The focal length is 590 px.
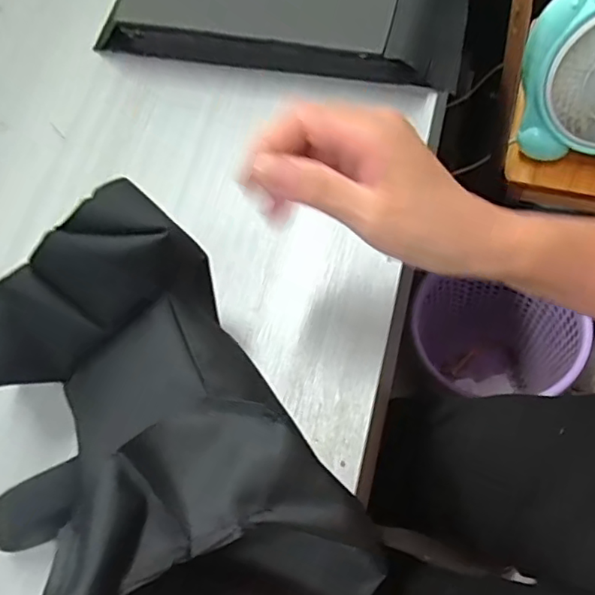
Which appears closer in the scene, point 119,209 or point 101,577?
point 101,577

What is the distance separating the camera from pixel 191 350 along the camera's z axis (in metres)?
0.328

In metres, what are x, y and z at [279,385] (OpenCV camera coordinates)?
(-0.011, 0.059, 0.389)

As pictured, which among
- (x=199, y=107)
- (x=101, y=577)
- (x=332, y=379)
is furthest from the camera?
(x=199, y=107)

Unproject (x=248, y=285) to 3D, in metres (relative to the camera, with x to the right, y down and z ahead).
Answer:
(-0.033, -0.007, 0.435)

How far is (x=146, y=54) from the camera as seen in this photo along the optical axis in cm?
55.0

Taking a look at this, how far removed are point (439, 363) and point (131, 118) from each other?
77.7cm

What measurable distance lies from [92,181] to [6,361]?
198 mm

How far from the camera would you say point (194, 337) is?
1.102ft

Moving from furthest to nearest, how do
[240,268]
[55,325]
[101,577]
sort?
[240,268]
[55,325]
[101,577]

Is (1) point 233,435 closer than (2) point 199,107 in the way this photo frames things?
Yes

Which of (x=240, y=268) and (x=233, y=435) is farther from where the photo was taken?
(x=240, y=268)

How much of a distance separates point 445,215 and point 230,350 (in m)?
0.147

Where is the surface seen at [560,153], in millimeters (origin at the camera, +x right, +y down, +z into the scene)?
(358, -194, 795)

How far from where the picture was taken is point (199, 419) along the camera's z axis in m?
0.301

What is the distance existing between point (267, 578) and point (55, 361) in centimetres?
17.4

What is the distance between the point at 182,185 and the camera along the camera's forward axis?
492 mm

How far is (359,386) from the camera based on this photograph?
38.6 cm

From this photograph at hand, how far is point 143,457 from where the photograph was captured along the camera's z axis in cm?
29.5

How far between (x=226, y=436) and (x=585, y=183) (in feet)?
2.262

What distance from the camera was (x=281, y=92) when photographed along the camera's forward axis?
1.684 feet

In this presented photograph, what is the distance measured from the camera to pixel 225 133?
1.671ft

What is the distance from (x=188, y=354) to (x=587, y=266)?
232mm
